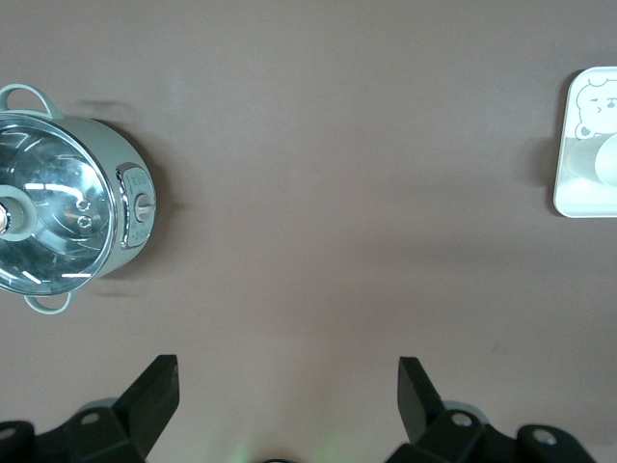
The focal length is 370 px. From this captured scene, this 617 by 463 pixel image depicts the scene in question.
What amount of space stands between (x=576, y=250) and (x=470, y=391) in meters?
0.303

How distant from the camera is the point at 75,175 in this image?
1.767 feet

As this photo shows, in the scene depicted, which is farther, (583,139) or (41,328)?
(41,328)

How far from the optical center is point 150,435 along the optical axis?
12.5 cm

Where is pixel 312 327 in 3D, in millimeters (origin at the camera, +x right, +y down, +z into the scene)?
(2, 161, 655)

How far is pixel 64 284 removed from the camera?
1.707 ft

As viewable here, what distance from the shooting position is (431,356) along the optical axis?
0.660 m

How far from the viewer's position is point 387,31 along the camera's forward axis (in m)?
0.544

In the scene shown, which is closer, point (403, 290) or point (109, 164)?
point (109, 164)

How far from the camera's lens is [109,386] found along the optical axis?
0.697 meters

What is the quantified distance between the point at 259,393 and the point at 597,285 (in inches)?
24.18

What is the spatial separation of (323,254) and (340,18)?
0.358 meters

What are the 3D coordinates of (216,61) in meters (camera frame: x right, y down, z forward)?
(-0.144, -0.263, 0.561)

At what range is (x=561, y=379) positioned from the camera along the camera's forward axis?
661 millimetres

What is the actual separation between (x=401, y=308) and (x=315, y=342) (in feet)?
0.532

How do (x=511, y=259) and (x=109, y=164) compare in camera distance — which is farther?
(x=511, y=259)

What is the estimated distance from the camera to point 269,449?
716 mm

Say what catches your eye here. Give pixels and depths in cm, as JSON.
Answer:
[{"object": "pot", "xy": [57, 212], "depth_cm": 54.6}, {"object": "tray", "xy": [569, 199], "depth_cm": 58.3}]
